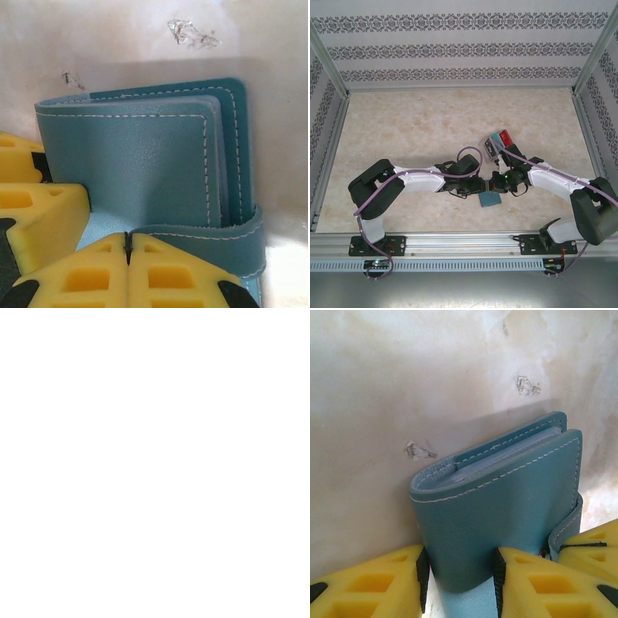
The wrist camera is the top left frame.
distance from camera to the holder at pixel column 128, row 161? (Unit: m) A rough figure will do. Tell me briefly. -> 0.09 metres or so.
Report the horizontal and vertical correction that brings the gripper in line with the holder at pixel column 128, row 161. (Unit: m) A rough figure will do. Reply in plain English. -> 0.00 metres to the left and 0.03 metres up in the end effector's frame.
